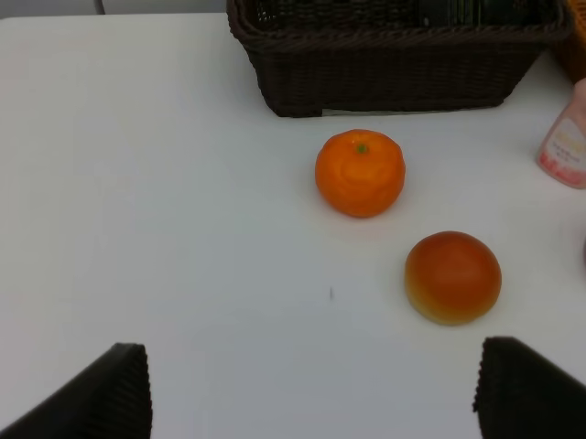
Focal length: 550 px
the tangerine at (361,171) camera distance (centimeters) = 41.2
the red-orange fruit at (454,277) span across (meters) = 0.061
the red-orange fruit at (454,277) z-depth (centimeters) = 35.5
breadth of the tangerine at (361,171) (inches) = 2.7
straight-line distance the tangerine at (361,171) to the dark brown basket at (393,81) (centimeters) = 10.5
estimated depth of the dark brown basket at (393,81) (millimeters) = 470
